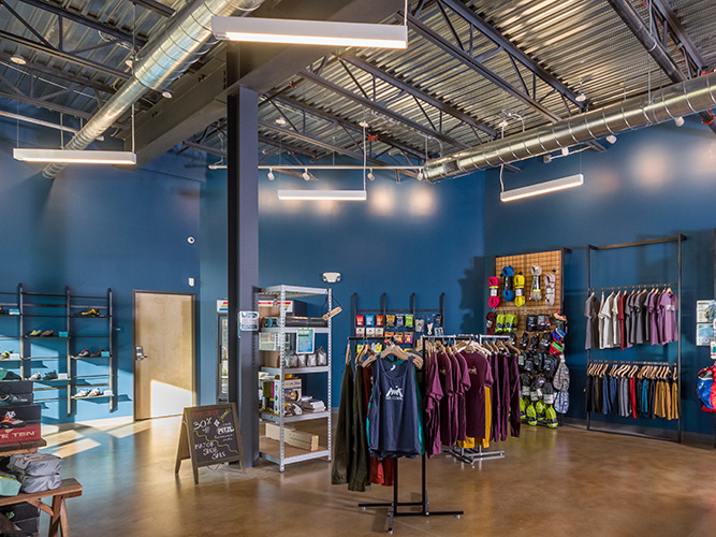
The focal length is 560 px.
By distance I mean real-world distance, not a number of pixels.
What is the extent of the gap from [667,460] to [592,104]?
5.07m

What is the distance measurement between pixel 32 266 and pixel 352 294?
17.1 ft

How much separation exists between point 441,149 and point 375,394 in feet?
21.1

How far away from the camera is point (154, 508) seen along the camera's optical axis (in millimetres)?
4915

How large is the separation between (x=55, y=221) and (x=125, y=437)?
369cm

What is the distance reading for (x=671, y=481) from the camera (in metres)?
5.51

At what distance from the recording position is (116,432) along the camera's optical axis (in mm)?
8640

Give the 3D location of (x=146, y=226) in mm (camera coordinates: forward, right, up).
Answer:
(10197, -3761, 759)

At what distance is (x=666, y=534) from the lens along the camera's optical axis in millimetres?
4136

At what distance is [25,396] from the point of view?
16.7 feet

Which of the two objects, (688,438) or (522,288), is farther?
(522,288)

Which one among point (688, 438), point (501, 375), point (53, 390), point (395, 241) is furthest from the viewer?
point (395, 241)

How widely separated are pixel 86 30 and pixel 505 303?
7474 mm

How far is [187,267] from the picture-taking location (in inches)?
420

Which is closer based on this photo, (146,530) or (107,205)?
(146,530)

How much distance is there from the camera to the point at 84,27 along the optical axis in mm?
6551

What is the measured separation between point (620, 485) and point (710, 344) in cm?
315

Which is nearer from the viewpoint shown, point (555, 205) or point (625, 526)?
point (625, 526)

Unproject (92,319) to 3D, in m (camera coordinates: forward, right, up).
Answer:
(9.54, -4.39, -0.85)

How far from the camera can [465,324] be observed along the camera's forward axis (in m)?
10.7

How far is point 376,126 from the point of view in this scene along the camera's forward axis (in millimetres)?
9200

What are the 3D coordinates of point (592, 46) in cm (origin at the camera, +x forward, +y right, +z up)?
(644, 277, 262)

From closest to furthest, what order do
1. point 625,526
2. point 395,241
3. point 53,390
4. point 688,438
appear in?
point 625,526
point 688,438
point 53,390
point 395,241
